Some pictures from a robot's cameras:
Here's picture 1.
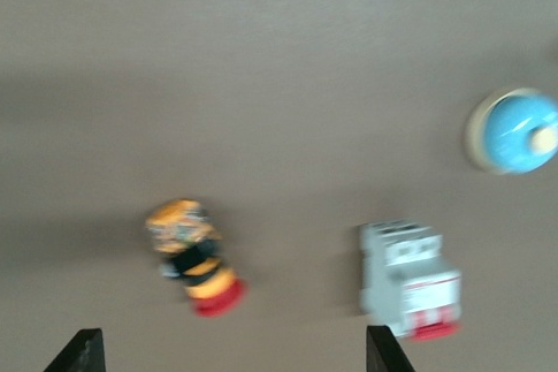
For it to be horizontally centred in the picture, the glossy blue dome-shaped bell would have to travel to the left.
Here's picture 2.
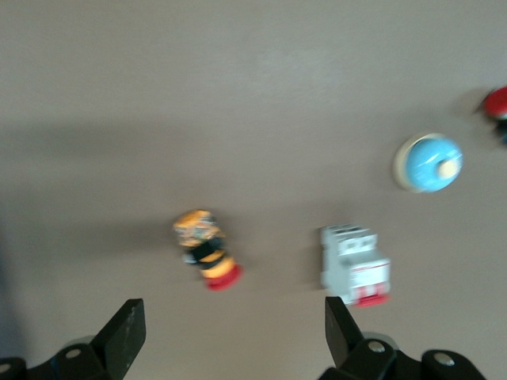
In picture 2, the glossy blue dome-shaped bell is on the right.
